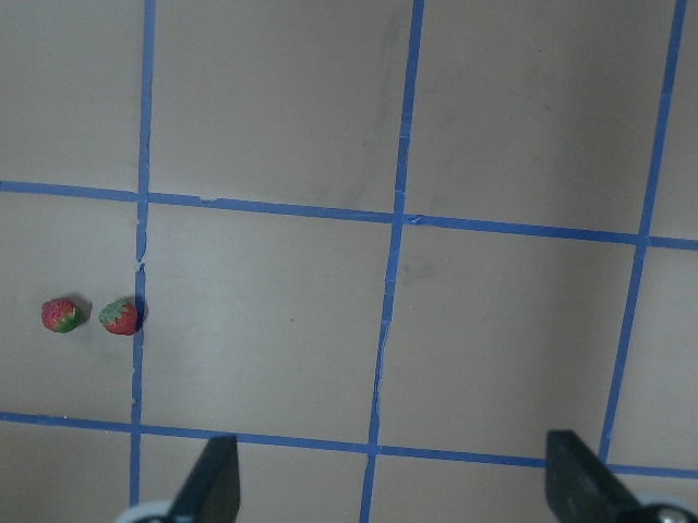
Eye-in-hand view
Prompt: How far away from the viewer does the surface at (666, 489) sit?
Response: Estimated at 52.8 cm.

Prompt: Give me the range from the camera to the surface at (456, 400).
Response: Close to 51.3 cm.

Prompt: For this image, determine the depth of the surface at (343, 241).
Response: 48.8 cm from the camera.

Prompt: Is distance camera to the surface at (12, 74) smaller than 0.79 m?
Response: yes

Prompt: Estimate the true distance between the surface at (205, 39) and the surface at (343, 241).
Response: ~22.2 cm

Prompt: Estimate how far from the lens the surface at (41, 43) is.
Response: 46.0 cm from the camera.

